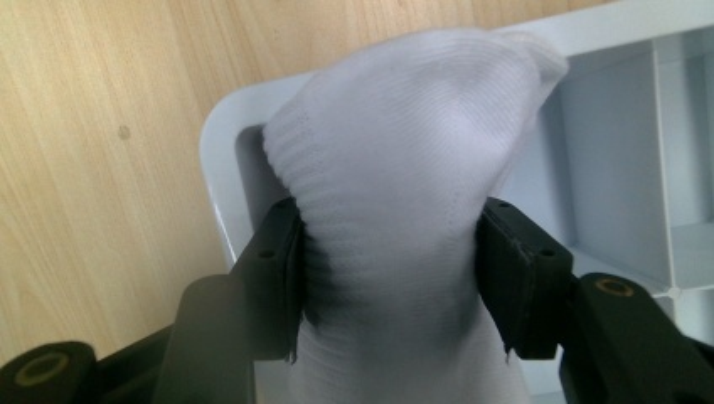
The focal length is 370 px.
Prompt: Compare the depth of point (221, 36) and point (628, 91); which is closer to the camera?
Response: point (628, 91)

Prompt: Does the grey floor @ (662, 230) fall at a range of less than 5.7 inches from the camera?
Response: not in this picture

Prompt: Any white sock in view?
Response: yes

